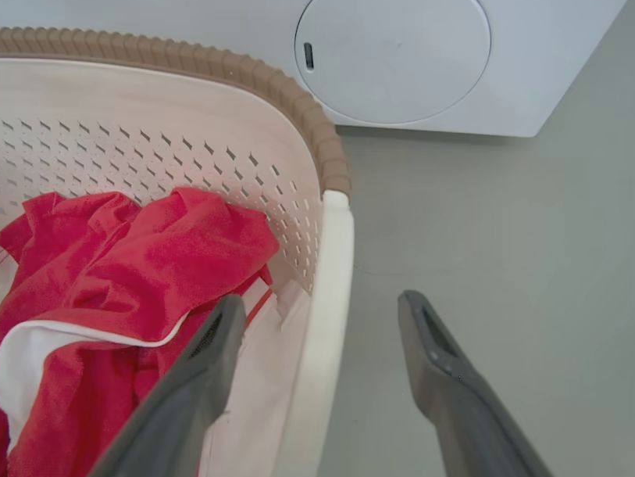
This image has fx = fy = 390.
1. Determine whether the white washer at (392, 44) or the point at (461, 204) is closer to the camera.
the white washer at (392, 44)
2. How far is the point at (579, 421) from where the picture was taken?
around 0.238 m
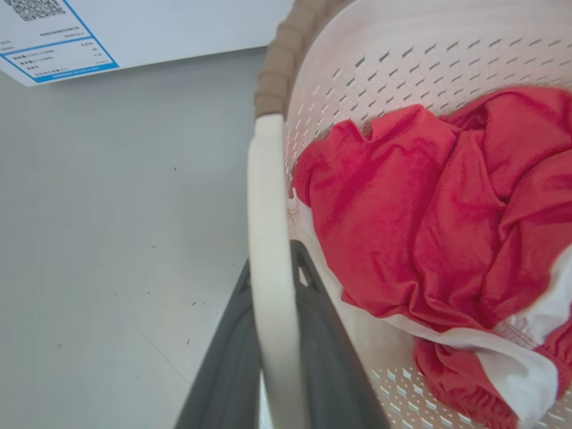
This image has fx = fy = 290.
3. Determine whether the point at (560, 230) or the point at (229, 123) is closer to the camera.
the point at (560, 230)
4. How far is the point at (54, 230) from where the picture was taken?
around 0.242 m
